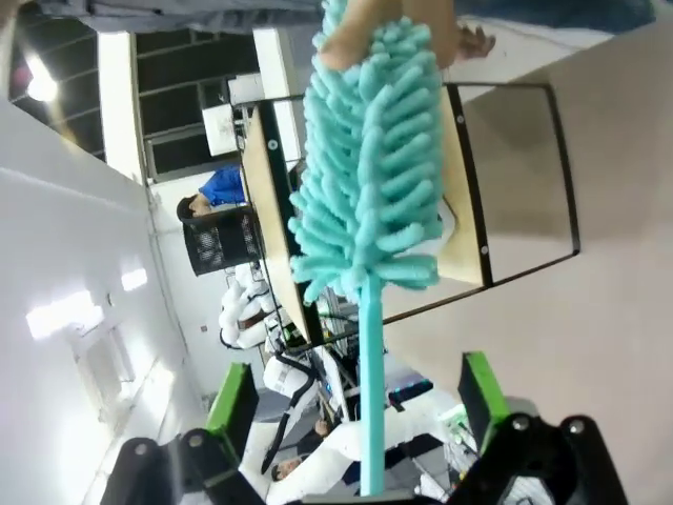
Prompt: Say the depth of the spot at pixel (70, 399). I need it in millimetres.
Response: Around 1985 millimetres.

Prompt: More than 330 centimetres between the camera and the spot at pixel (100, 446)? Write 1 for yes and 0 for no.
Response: 0

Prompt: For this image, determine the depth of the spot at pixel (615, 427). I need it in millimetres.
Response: I'd say 361 millimetres.

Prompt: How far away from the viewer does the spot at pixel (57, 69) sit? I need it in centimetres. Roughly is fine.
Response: 440 centimetres.

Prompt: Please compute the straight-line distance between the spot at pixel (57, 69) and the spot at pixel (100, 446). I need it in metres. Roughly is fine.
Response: I'd say 5.78 metres.

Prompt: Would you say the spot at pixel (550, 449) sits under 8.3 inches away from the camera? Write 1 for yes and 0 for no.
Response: 1

